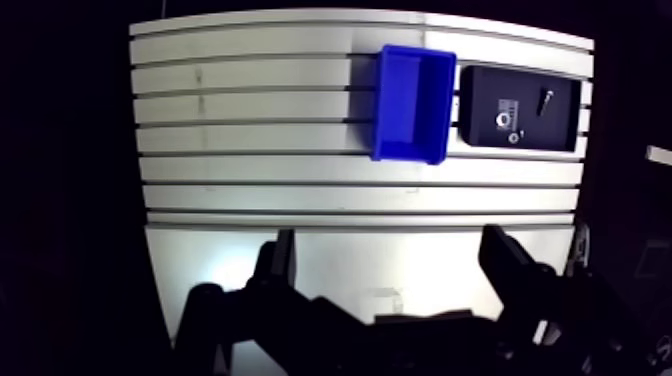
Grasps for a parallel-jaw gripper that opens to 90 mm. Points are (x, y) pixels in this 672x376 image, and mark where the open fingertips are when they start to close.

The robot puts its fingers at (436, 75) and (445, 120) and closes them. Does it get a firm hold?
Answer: No

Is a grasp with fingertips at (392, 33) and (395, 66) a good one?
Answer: Yes

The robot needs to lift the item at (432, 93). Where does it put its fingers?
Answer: [[363, 98], [394, 98]]

